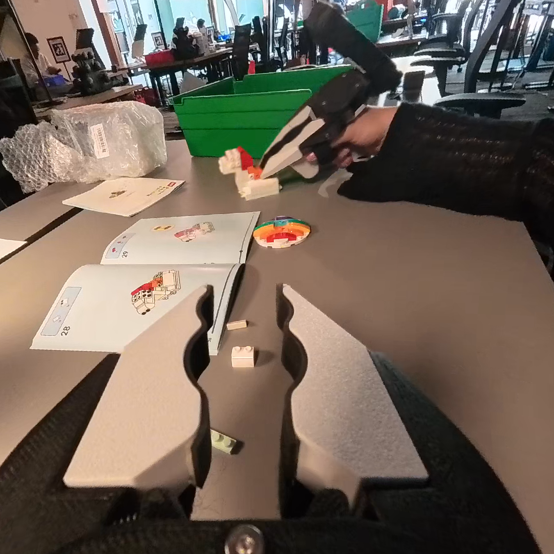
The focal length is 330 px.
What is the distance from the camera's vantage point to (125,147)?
0.569 meters

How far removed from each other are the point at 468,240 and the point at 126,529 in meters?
0.374

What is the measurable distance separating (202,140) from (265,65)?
13.140ft

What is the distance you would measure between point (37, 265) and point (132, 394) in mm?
403

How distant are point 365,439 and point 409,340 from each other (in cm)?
19.0

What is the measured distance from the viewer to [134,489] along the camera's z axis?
55 millimetres

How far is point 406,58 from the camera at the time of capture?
2408 mm

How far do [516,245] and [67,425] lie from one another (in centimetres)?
38.1

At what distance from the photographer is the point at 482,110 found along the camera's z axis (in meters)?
1.171

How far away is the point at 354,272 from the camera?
1.044 ft

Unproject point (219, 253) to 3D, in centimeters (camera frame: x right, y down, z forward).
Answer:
(-6.3, -2.1, 36.0)

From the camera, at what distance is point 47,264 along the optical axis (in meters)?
0.382

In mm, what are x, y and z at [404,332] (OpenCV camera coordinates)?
(93, 44, 249)

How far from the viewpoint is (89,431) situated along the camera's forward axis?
2.54 inches

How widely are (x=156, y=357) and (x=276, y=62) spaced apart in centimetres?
493.7

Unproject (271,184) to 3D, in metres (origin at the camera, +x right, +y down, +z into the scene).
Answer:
(-0.010, -0.121, 0.482)

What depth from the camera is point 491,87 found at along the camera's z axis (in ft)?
14.641

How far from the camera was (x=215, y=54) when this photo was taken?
4377 millimetres
